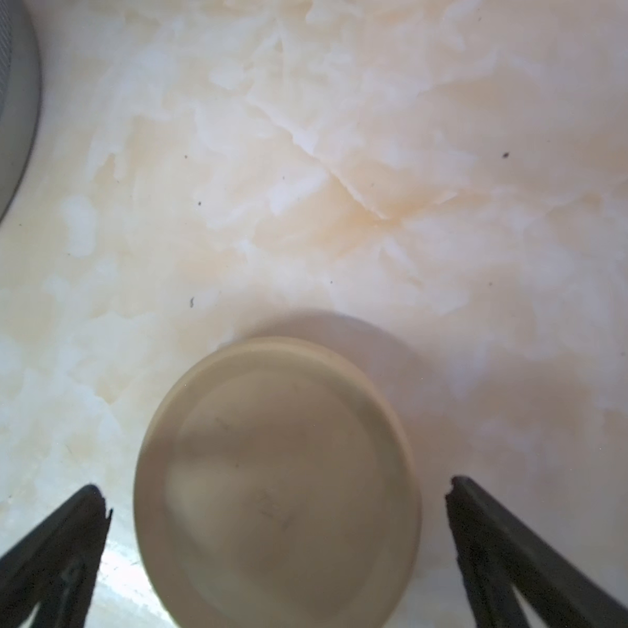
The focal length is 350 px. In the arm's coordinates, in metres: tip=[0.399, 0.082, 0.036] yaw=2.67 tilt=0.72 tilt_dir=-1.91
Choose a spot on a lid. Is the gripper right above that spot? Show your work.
Lid: pixel (279, 434)
Spot straight below the gripper: (281, 495)
Error right in the picture ≈ 0.000 m
Error up in the picture ≈ 0.016 m
Picture right, in the arm's axes = (cos(yaw), sin(yaw)) = (cos(2.67), sin(2.67)) = (-0.891, 0.454)
Picture up, in the arm's axes = (-sin(yaw), cos(yaw)) = (-0.454, -0.891)
Move = error right * picture right + error up * picture up = 0.000 * (-0.891, 0.454) + 0.016 * (-0.454, -0.891) = (-0.007, -0.014) m
Goal = tip + move = (0.399, 0.082) + (-0.007, -0.014) = (0.392, 0.068) m
Length of the move = sqrt((-0.007)^2 + (-0.014)^2) = 0.016 m
Lined up (within 0.02 m)? 0.016 < 0.02, so yes
